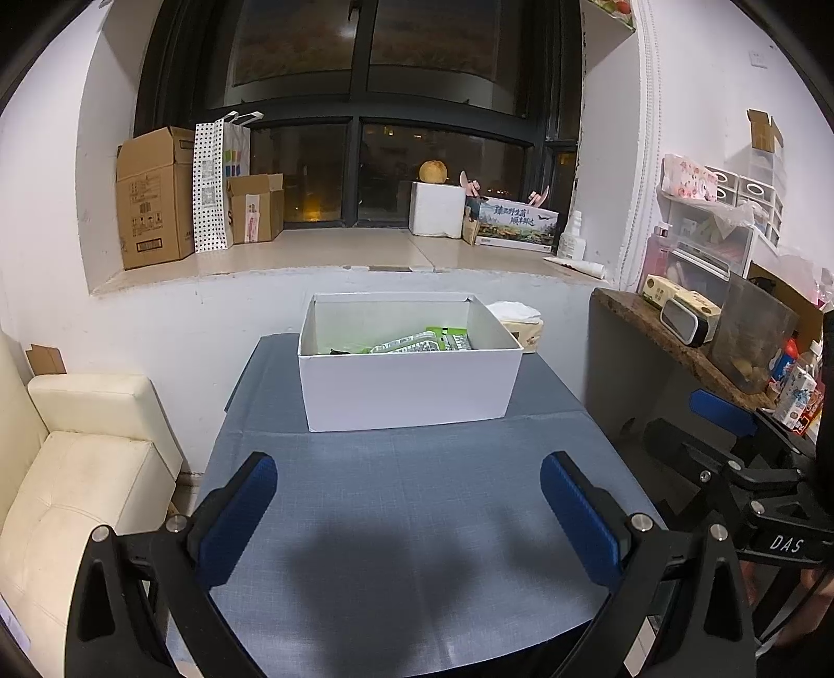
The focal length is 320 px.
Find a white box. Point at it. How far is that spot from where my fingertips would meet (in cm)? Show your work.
Where the fingertips would meet: pixel (410, 444), depth: about 13.1 cm
White box: pixel (357, 391), depth: about 38.8 cm
Forward = object depth - fingertip depth = 38.8 - 13.1 = 25.7 cm
Right of the fingertips: about -6.5 cm
Down from the fingertips: about 0.3 cm
Straight-line distance = sqrt(forward^2 + right^2 + down^2) = sqrt(25.7^2 + (-6.5)^2 + 0.3^2) = 26.5 cm
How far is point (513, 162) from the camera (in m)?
1.08
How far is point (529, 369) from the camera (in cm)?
59.5
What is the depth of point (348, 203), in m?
1.05
